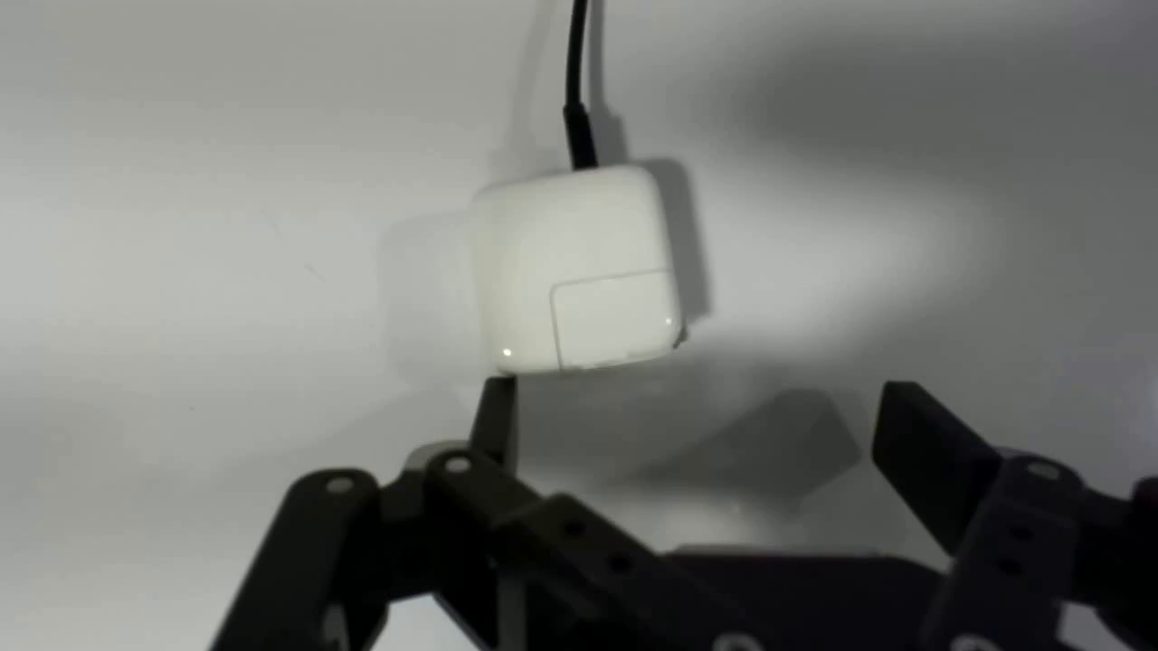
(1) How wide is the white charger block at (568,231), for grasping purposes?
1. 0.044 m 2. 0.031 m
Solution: 1. 0.044 m
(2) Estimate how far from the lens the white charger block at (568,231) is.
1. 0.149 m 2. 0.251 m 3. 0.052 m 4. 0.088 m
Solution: 1. 0.149 m
